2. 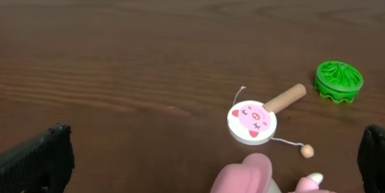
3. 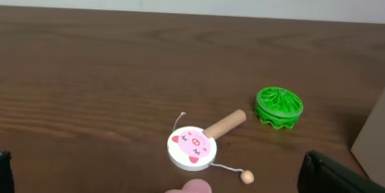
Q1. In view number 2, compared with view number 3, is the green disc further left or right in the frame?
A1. right

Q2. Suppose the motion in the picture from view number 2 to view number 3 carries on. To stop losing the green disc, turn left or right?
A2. left

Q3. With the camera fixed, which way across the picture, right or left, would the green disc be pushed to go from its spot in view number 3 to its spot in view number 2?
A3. right

